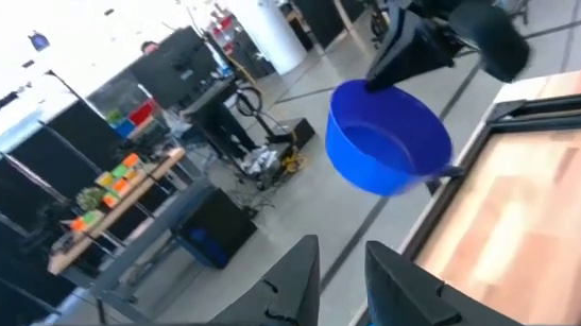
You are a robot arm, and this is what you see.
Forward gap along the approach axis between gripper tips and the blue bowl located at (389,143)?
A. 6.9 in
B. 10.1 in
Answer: B
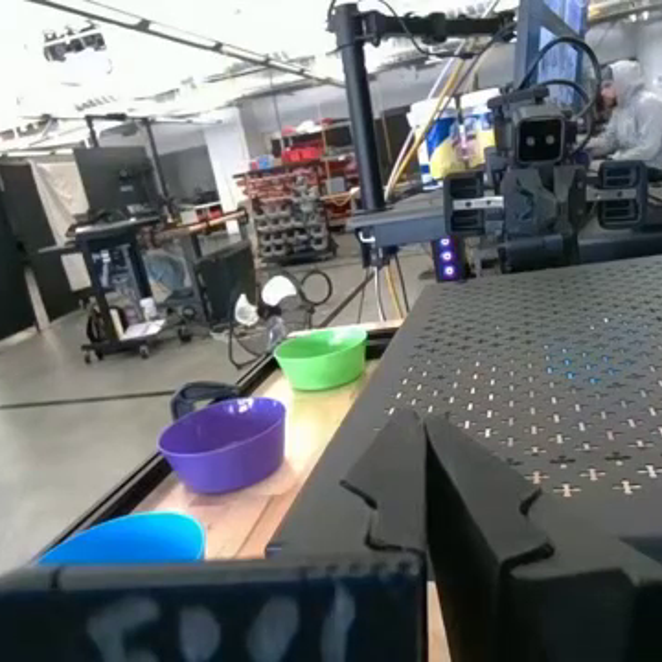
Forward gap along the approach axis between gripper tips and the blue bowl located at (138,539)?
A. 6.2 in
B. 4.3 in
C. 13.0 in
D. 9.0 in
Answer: D
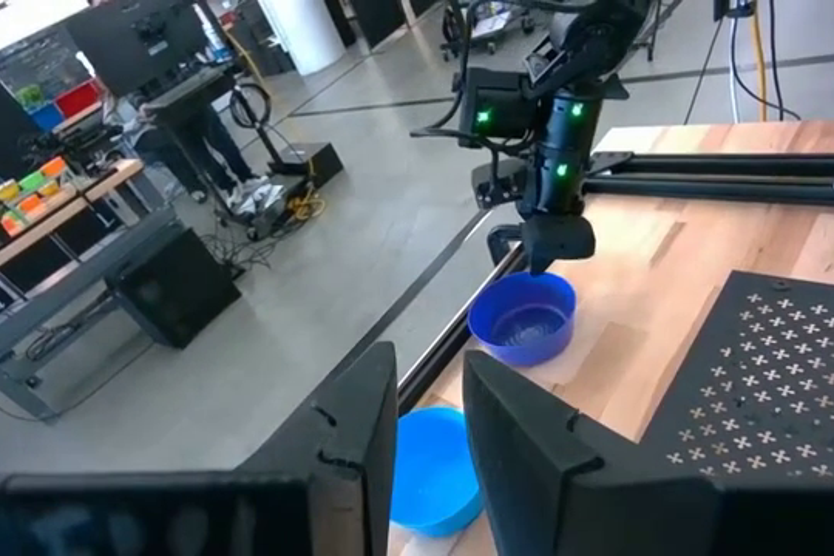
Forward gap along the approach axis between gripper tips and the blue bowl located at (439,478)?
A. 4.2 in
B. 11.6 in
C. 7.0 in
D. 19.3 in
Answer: B
